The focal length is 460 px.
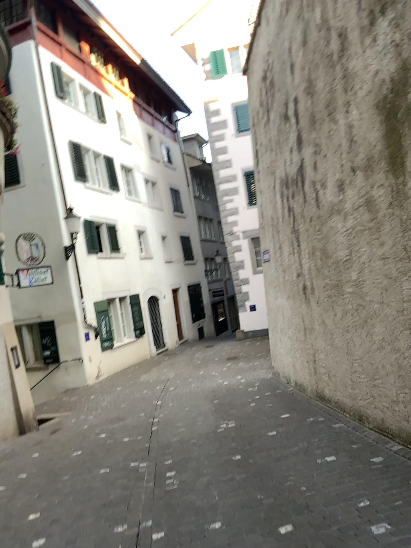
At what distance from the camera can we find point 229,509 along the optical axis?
3.28 metres

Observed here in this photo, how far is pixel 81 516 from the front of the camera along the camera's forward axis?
11.8 feet

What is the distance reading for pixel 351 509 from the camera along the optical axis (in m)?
2.89

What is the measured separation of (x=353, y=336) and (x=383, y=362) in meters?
0.43

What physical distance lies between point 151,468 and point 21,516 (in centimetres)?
126

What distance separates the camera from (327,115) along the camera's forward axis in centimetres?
495

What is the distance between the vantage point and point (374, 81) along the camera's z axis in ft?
12.3

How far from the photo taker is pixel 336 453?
157 inches

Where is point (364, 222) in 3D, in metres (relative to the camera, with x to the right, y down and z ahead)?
(1.46, -0.42, 4.18)

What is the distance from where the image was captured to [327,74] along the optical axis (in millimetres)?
4848

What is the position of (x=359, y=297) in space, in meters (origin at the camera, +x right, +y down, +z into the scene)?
(1.50, 0.29, 4.43)

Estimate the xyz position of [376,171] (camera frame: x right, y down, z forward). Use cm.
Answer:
(146, -82, 388)

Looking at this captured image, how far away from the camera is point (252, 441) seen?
484 centimetres

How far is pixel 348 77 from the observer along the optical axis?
14.1 ft
